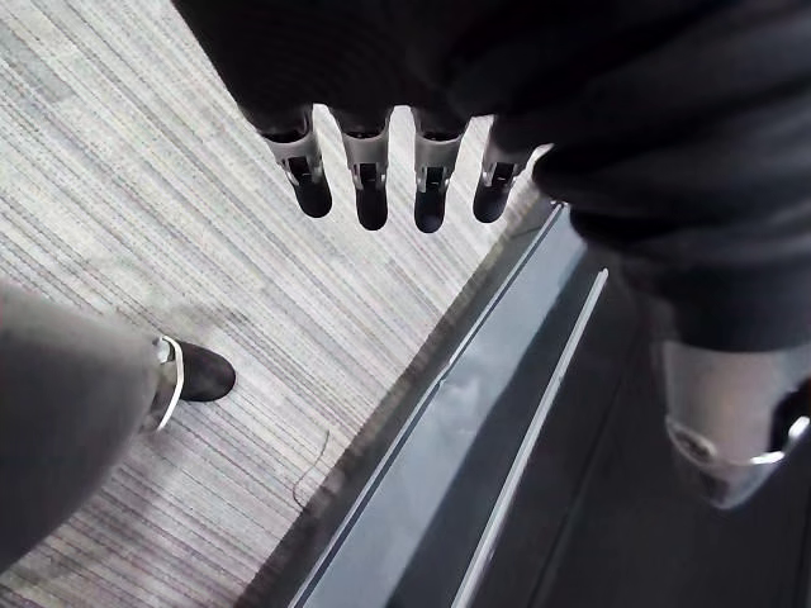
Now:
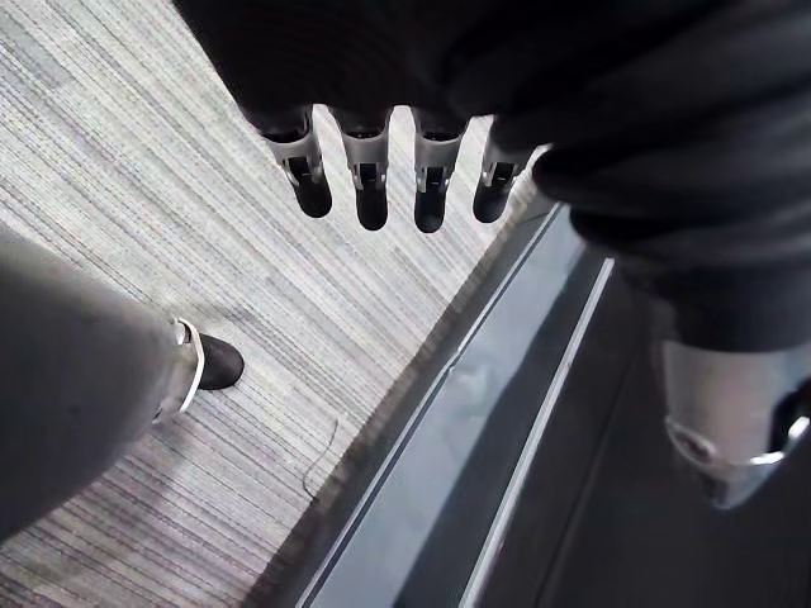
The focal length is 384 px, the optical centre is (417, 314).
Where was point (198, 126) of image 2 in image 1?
[196, 140]
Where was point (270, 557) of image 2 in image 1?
[259, 568]
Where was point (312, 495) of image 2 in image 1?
[302, 506]
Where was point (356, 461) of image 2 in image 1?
[347, 472]
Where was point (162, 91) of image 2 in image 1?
[161, 106]
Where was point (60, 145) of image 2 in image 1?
[59, 157]
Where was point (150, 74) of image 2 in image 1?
[149, 89]
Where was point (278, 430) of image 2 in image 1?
[269, 440]
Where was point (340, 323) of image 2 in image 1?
[333, 334]
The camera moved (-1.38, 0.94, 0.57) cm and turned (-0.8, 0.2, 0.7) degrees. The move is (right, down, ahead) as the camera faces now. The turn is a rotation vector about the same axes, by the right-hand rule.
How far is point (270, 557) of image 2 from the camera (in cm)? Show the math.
In image 1: (259, 568)
Lens distortion: small
With the camera's turn undone = (259, 568) rotated by (0.8, -0.2, -0.7) degrees = (262, 563)
Parallax in x = 262 − 270 = -8 px, too small to triangulate
Depth by eye ≈ 49.9 cm
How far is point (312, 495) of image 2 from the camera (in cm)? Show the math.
In image 1: (302, 506)
Lens distortion: small
With the camera's turn undone = (302, 506) rotated by (0.8, -0.2, -0.7) degrees = (304, 501)
Parallax in x = 304 − 312 = -8 px, too small to triangulate
Depth by eye ≈ 53.8 cm
